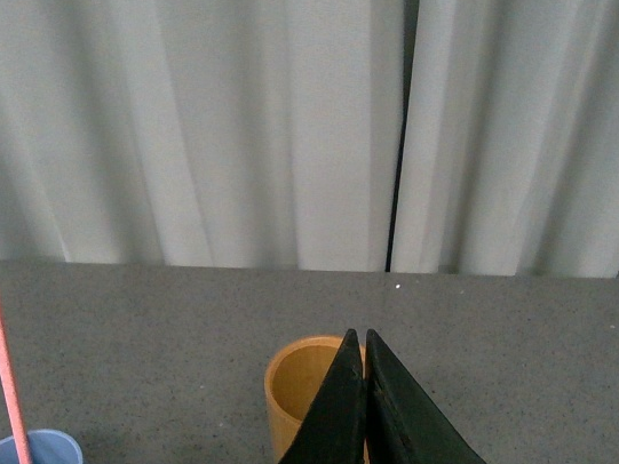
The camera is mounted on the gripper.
true distance point [539, 345] to point [166, 181]: 19 in
point [166, 181] depth (from camera): 23 in
depth to point [539, 345]: 20 in
farther from camera (point [93, 25] vs point [577, 25]): point [93, 25]
